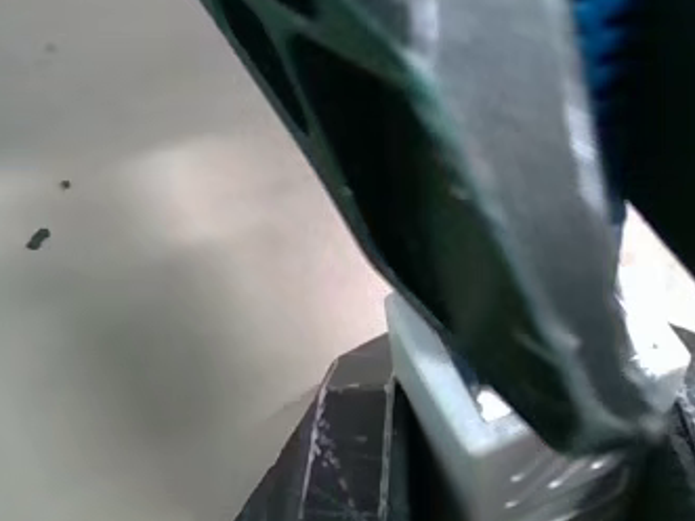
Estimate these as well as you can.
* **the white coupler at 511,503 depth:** 70 millimeters
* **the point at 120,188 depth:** 125 millimeters
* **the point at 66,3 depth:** 156 millimeters
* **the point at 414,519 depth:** 81 millimeters
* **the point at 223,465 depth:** 96 millimeters
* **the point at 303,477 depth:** 68 millimeters
